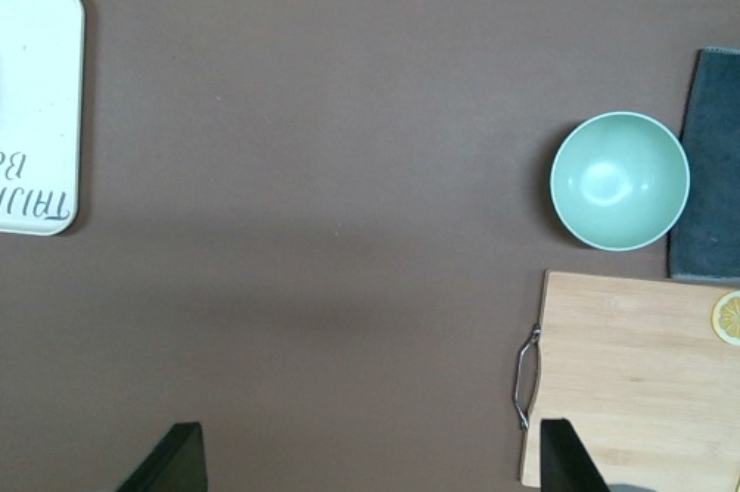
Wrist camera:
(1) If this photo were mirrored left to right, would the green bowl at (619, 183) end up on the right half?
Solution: no
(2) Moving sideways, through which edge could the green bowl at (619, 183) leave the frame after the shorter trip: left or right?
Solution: right
